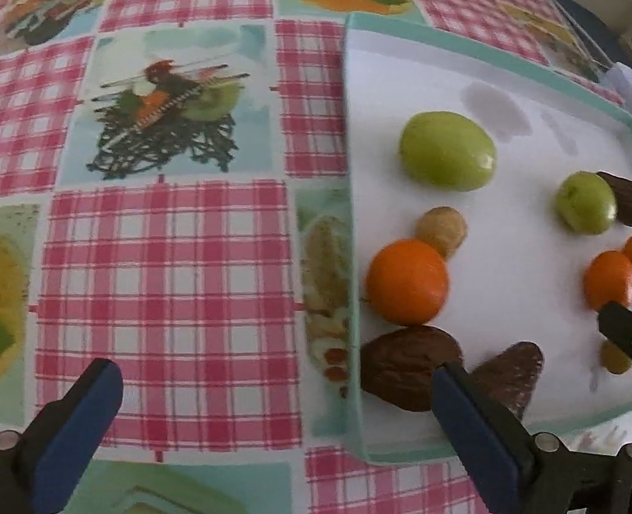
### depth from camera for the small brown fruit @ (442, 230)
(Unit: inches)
approximately 6.3 inches

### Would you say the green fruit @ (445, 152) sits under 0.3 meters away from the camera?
yes

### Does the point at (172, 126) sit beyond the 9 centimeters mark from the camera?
yes

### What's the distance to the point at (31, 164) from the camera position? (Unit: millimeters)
approximately 158 millimeters

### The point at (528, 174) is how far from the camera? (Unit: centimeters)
approximately 20.8 centimeters

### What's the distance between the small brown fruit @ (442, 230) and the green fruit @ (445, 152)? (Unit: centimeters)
approximately 3.6 centimeters

